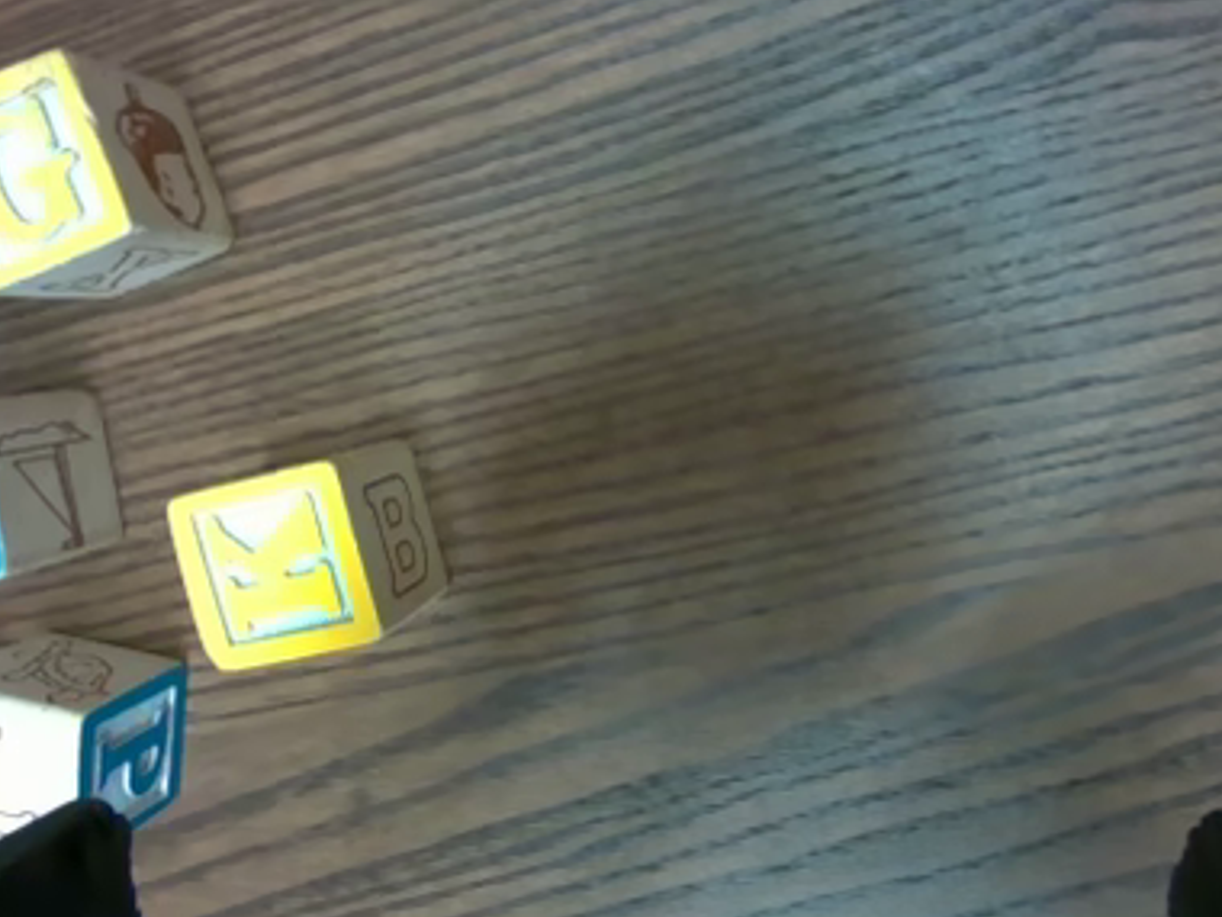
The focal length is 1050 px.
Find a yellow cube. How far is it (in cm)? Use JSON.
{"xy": [62, 146], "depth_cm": 15.8}
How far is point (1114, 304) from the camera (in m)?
0.168
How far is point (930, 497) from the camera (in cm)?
17.6
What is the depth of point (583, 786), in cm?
19.3
